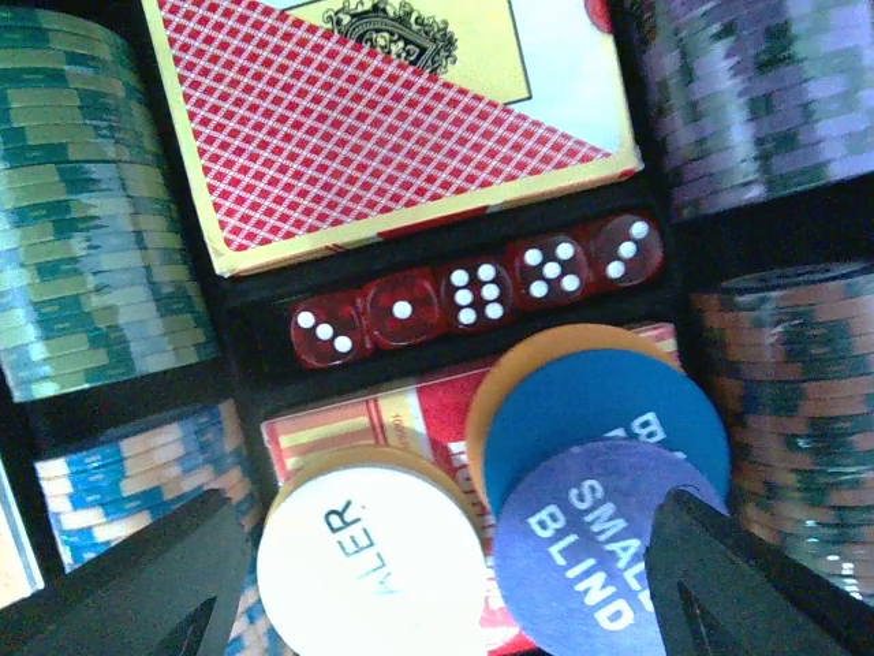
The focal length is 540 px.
[request] From the fingertips, how far forward (along the gripper axis) is the white dealer disc, in metres?
[reply] ~0.008 meters.
[request] From the fingertips, how far forward (along the gripper axis) is the red die at pixel (329, 334), in metres?
[reply] ~0.034 meters.
[request] Need to align with the white dealer disc: what's my horizontal and vertical correction, in metres?
[reply] Left by 0.015 meters / down by 0.023 meters.
[request] So is the red die at pixel (329, 334) left of the fingers, or right of them?
[reply] Left.
[request] How should the TCP move vertically in its camera image, up or down, to point straight at the red die at pixel (329, 334)?
[reply] Up.
